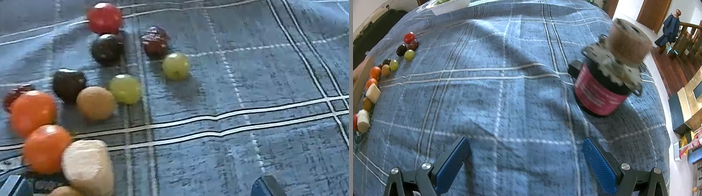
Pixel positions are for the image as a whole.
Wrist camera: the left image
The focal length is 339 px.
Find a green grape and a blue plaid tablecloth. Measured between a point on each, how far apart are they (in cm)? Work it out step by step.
Green grape: pixel (127, 88), depth: about 25.2 cm
Blue plaid tablecloth: pixel (255, 69), depth: about 27.0 cm
Difference in the image plane: about 10.7 cm
Depth difference = 27.0 - 25.2 = 1.8 cm
Total distance = sqrt(difference in the image plane^2 + depth difference^2) = sqrt(10.7^2 + 1.8^2) = 10.9 cm
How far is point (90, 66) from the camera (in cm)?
29.9
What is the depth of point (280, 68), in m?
0.266
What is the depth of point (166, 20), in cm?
33.0
